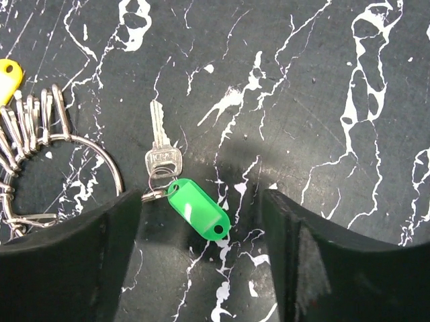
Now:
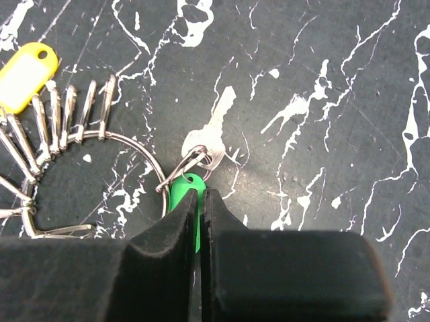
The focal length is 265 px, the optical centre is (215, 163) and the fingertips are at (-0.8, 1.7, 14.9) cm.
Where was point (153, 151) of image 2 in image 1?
[103, 146]
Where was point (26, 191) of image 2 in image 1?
[7, 181]
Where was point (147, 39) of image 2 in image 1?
[94, 47]
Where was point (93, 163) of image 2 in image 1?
[54, 159]
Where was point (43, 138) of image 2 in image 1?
[16, 141]
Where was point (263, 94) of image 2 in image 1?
[198, 89]
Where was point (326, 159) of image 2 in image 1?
[262, 147]
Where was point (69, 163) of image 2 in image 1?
[34, 159]
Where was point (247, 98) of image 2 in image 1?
[184, 93]
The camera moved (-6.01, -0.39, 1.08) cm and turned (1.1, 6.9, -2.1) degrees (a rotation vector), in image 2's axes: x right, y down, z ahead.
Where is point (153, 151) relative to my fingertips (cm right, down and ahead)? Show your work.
In image 1: (103, 146)
Lens distortion: small
Corrected for the turn = (103, 146) rotated by (-1.1, -6.9, 2.1) degrees = (64, 145)
Shift in x = 64 - 153 = -89 px
Pixels from centre = 64 - 215 = -151 px
Depth = (focal length * move right - pixels from centre * move ahead) / shift = (265 * (-6.01) - (-151) * 1.08) / (-89) = (-1592.65 - (-163.08)) / (-89) = -1429.57 / (-89) = 16.1 cm
Right of the camera = (x - centre x) * depth / focal length = (153 - 215) * 16.1 / 265 = -3.8 cm
Down from the camera = (y - centre y) * depth / focal length = (151 - 163) * 16.1 / 265 = -0.7 cm
Offset = (right, down, depth) - fingertips = (-3.8, -0.7, 16.1) - (-0.8, 1.7, 14.9) = (-3.0, -2.4, 1.2) cm
If I closed now, would that point be between the fingertips? no
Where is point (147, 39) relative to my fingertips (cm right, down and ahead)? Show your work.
In image 1: (94, 47)
Lens distortion: small
Corrected for the turn = (94, 47) rotated by (-1.1, -6.9, 2.1) degrees = (59, 41)
Shift in x = 59 - 147 = -88 px
Pixels from centre = 59 - 215 = -156 px
Depth = (focal length * move right - pixels from centre * move ahead) / shift = (265 * (-6.01) - (-156) * 1.08) / (-88) = (-1592.65 - (-168.48)) / (-88) = -1424.17 / (-88) = 16.2 cm
Right of the camera = (x - centre x) * depth / focal length = (147 - 215) * 16.2 / 265 = -4.2 cm
Down from the camera = (y - centre y) * depth / focal length = (39 - 163) * 16.2 / 265 = -7.6 cm
Offset = (right, down, depth) - fingertips = (-4.2, -7.6, 16.2) - (-0.8, 1.7, 14.9) = (-3.4, -9.3, 1.3) cm
If I closed now, would that point be between the fingertips? no
